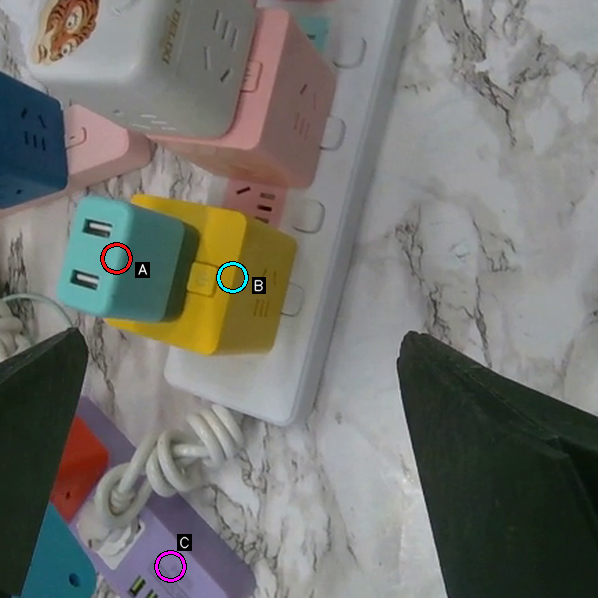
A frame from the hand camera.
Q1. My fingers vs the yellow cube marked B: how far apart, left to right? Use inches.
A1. 0.3 inches left, more or less.

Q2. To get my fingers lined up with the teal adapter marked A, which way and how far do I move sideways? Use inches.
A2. Roughly 1.7 inches left for the teal adapter marked A.

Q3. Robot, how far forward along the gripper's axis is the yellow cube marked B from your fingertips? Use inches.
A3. 2.2 inches.

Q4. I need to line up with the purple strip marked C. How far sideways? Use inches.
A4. It comes to 1.7 inches left.

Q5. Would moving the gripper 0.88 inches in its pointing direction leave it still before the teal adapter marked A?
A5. yes

